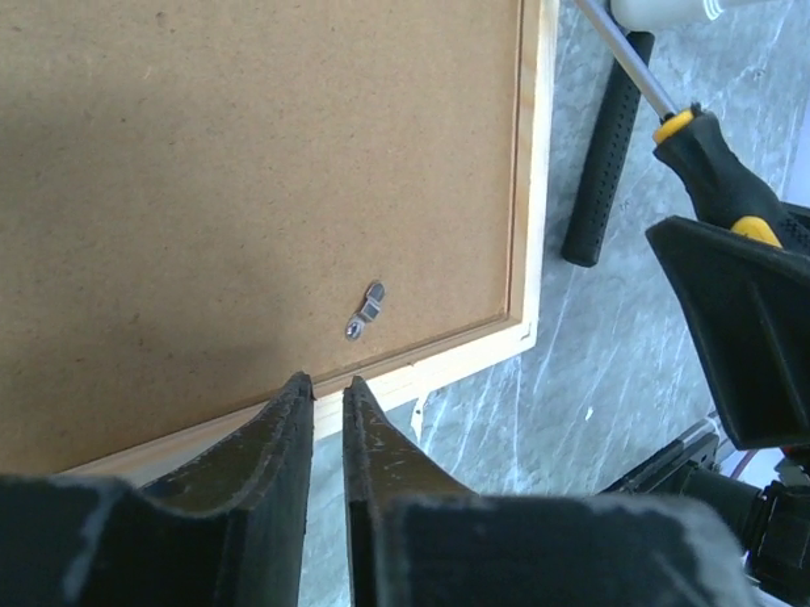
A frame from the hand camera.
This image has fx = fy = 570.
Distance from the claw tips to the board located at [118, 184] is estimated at 3 inches.
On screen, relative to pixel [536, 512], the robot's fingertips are higher.
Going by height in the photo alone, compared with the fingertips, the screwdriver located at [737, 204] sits higher.
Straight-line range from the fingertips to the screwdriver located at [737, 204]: 6 inches.
